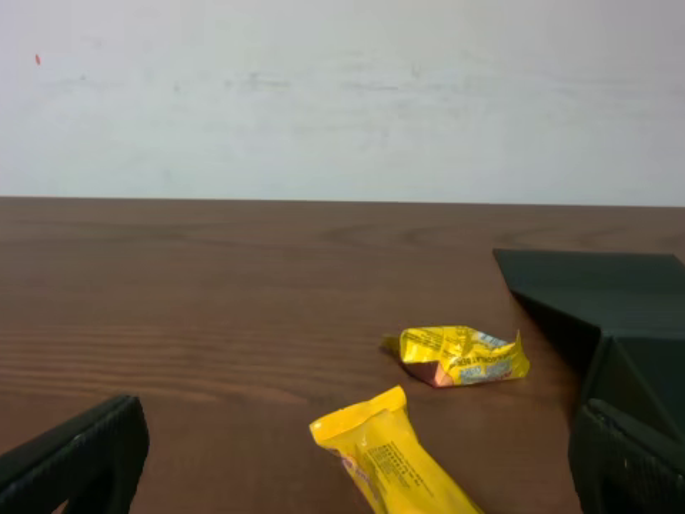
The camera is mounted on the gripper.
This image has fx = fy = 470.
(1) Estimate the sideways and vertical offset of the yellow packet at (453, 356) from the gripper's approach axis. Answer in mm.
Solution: Go 70 millimetres to the right and 137 millimetres down.
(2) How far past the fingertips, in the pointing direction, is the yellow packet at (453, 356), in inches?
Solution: Roughly 7.7 inches.
